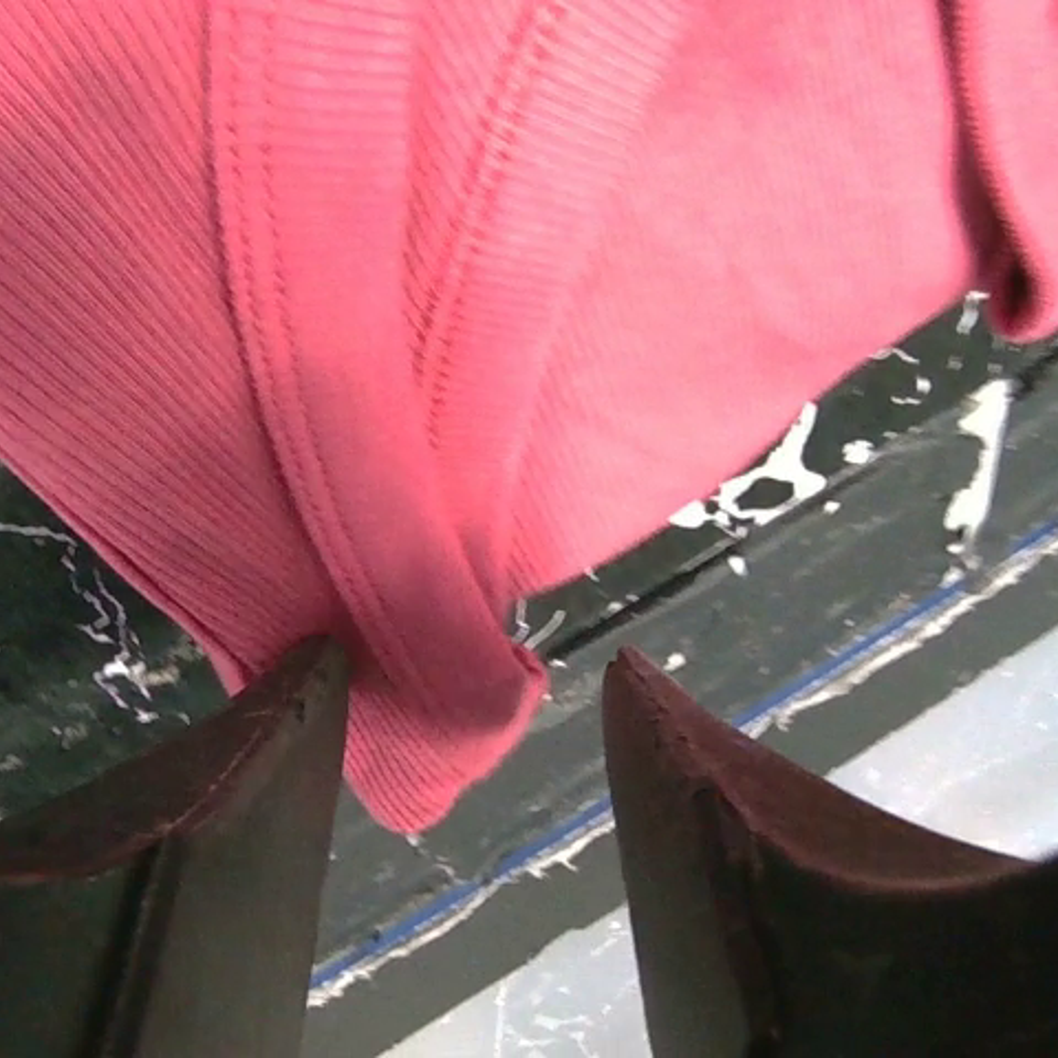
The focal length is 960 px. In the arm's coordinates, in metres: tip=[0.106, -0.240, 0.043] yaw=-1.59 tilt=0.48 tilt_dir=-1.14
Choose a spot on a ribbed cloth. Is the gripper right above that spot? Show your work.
Ribbed cloth: at (375, 281)
Going straight down, the gripper lands at: (470, 651)
Offset right in the image ≈ -0.011 m
Offset up in the image ≈ 0.063 m
Image right, in the arm's axes = (cos(yaw), sin(yaw)) = (cos(-1.59), sin(-1.59)) = (-0.019, -1.000)
Image up, in the arm's axes = (-sin(yaw), cos(yaw)) = (1.000, -0.019)
Move = offset right × image right + offset up × image up = -0.011 × (-0.019, -1.000) + 0.063 × (1.000, -0.019) = (0.063, 0.010) m
Target = tip + move = (0.106, -0.240) + (0.063, 0.010) = (0.169, -0.230) m
Distance to move = √(0.063² + 0.010²) = 0.064 m
Lined up (within 0.02 m)? 0.064 ≥ 0.02, so no
